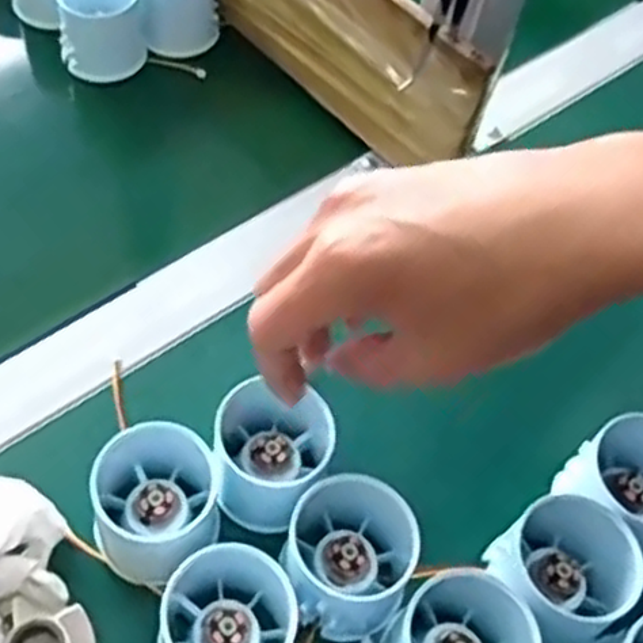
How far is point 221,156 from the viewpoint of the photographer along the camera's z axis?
0.698m

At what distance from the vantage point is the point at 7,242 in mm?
843

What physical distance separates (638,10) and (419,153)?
23.5cm

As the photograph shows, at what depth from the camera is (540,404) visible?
48.1cm

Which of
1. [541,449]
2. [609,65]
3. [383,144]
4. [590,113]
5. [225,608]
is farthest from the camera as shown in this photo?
[590,113]

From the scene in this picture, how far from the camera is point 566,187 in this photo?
30.2 cm

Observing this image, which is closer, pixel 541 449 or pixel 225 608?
pixel 225 608

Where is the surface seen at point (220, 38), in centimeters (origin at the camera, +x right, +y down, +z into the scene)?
(-7.0, -19.7, 60.9)

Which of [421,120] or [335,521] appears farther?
[421,120]

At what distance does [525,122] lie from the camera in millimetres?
707

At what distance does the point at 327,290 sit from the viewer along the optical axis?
308mm

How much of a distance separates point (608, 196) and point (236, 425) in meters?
0.210

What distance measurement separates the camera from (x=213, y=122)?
66.7 centimetres

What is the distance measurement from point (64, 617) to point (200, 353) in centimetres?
14.5

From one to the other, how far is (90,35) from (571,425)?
37.4 cm

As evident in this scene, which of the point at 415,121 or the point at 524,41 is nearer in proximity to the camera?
the point at 415,121

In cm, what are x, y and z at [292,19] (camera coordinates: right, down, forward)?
(-1.8, -18.8, 54.7)

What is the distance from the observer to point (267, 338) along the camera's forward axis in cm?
33.1

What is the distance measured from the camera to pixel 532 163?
31.5 cm

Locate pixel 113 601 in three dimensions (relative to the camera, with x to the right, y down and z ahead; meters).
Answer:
(-0.090, 0.120, 0.394)

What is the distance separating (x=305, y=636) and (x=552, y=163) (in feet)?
0.729

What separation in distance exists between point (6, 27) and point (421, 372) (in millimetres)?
477

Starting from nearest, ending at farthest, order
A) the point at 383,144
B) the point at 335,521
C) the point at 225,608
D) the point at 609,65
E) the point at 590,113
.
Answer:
the point at 225,608, the point at 335,521, the point at 383,144, the point at 609,65, the point at 590,113
